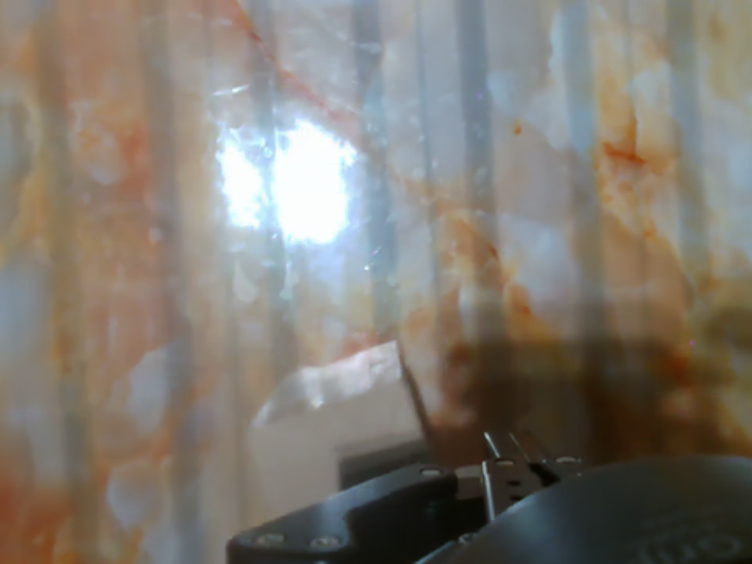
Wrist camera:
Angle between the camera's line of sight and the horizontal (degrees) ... 89°
